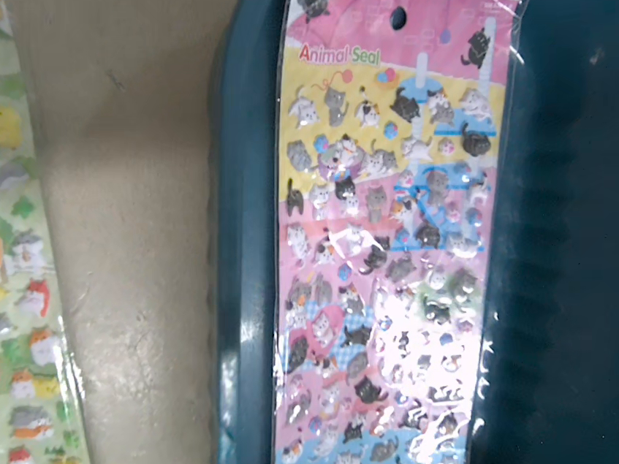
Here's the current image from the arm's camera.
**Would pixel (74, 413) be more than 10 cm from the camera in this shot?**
Yes

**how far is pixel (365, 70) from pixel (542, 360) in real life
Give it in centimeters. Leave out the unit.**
15.3

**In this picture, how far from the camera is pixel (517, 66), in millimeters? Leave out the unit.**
212

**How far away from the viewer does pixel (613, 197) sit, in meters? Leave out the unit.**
0.202

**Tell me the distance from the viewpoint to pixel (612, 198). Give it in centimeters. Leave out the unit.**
20.2

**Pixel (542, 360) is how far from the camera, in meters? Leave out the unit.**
0.239

